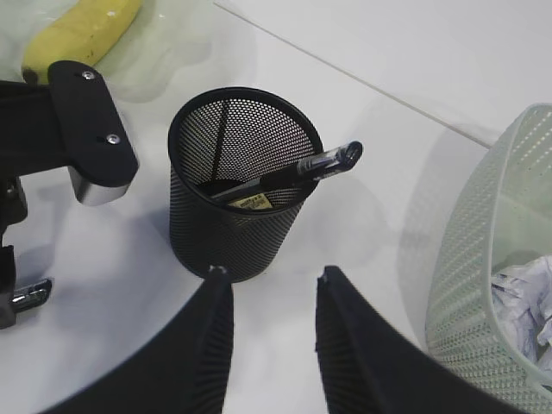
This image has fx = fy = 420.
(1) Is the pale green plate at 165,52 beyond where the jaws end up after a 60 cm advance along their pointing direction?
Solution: no
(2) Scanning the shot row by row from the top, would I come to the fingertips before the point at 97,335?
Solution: Yes.
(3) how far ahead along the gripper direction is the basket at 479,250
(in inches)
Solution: 4.1 in or so.
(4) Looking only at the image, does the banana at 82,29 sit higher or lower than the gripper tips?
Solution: The banana at 82,29 is higher in the image.
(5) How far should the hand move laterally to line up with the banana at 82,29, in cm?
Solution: It's 14.2 cm left.
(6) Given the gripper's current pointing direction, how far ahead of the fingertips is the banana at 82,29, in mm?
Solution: Looks like 255 mm.
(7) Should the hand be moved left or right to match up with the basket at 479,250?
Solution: Hmm, right.
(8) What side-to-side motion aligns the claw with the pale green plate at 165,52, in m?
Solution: It's 0.092 m left.
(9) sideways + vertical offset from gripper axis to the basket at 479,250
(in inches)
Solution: It's 4.7 in right and 2.3 in down.
